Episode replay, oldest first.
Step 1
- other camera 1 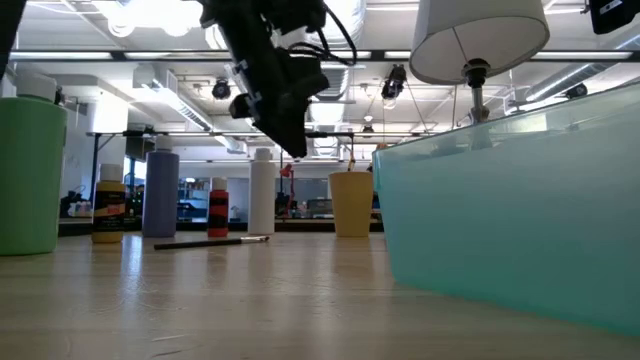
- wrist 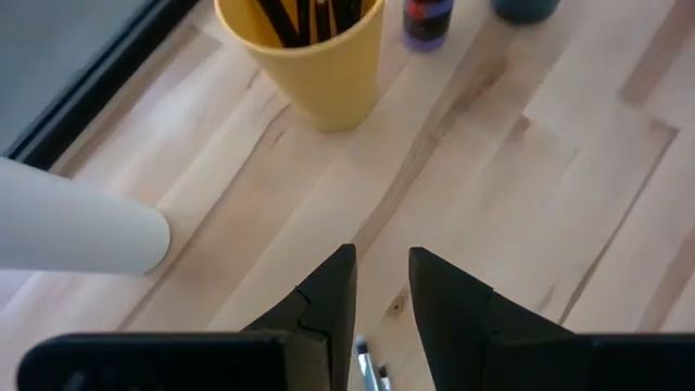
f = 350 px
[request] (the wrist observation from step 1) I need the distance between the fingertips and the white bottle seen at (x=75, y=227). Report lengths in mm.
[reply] 163
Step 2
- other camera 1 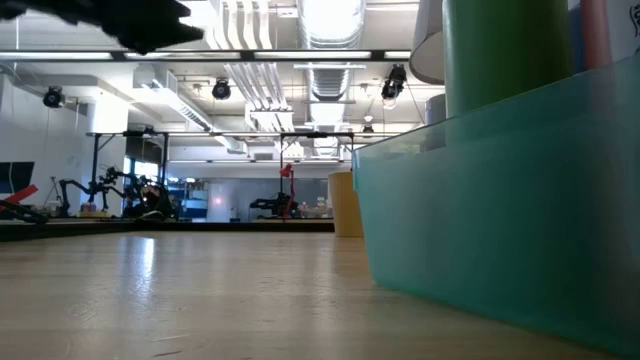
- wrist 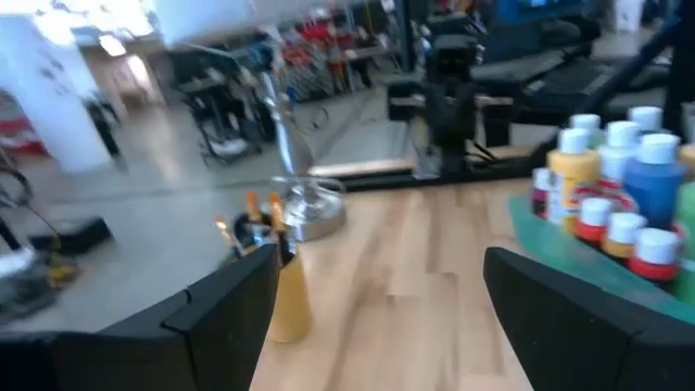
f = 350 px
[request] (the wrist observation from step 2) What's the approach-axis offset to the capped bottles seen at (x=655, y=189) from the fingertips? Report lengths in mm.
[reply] 227
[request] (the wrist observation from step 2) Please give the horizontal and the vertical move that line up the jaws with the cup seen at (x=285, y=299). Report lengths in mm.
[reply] left by 84, down by 183
